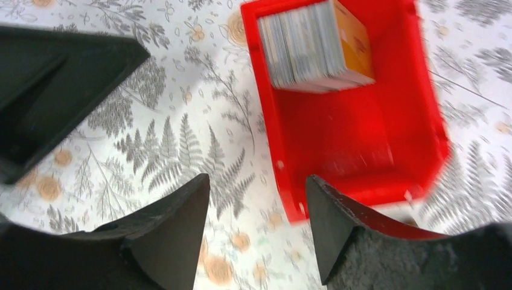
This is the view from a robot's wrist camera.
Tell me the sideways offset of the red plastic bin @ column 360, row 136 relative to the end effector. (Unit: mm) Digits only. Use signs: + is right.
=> 100
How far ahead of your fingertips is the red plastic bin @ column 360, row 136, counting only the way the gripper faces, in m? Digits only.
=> 0.091
